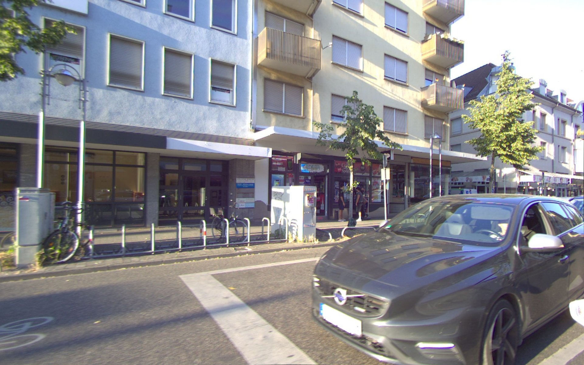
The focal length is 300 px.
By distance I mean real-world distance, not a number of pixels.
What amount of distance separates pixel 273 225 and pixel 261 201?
3647mm

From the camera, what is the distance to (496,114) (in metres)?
15.8

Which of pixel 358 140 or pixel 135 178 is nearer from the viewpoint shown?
pixel 358 140

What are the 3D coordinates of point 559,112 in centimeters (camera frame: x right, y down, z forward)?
(2873, -745, 3241)

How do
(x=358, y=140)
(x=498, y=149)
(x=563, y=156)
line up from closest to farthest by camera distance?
(x=358, y=140) < (x=498, y=149) < (x=563, y=156)

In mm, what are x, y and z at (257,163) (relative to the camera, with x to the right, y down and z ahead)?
(-1694, -916, 13655)

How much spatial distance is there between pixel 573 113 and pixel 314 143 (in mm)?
38020

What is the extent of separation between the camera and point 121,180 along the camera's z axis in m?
15.0

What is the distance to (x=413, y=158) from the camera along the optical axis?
19.4 meters

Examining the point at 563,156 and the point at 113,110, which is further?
the point at 563,156

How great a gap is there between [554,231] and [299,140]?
11.4 meters

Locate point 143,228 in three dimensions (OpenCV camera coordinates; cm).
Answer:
(-547, 155, 1089)

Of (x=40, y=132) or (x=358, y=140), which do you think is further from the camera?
(x=358, y=140)

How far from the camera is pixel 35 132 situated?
8243 mm

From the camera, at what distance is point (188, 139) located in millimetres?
10526

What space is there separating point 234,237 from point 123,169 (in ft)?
30.6

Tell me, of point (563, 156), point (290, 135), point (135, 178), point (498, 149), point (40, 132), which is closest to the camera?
point (40, 132)

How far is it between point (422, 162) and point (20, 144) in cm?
2007

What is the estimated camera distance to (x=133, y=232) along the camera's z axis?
10050mm

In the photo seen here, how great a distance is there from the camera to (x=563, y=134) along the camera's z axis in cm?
3291

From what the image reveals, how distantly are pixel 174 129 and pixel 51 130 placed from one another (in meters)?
3.98

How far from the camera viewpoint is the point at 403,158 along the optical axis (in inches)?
730

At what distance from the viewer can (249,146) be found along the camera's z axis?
38.6ft
